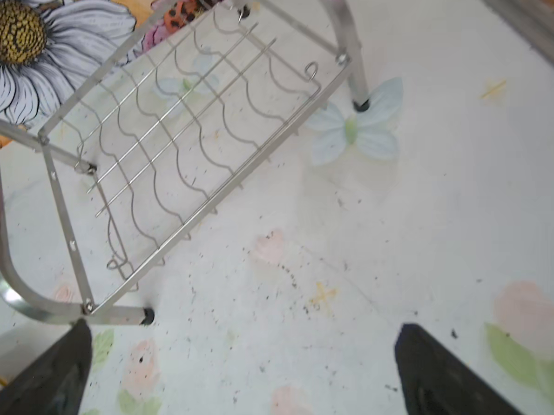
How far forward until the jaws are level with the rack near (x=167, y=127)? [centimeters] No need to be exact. 35 centimeters
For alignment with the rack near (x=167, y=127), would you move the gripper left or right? Left
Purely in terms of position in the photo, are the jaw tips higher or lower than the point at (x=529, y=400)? Higher
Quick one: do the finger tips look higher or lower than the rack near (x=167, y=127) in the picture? Lower
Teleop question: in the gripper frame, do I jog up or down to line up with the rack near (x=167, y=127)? Down
